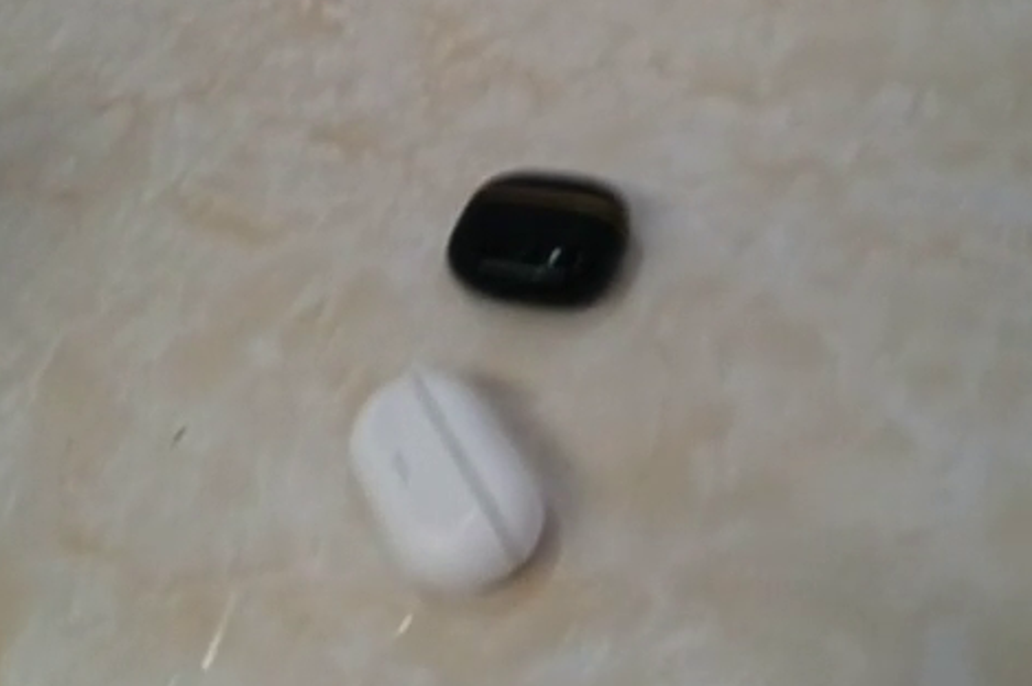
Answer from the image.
Operator: Any idea how wide the small black case located at (540, 236) is?
Robot: 5.1cm.
Operator: Say the depth of the small black case located at (540, 236).
Robot: 32.6cm.
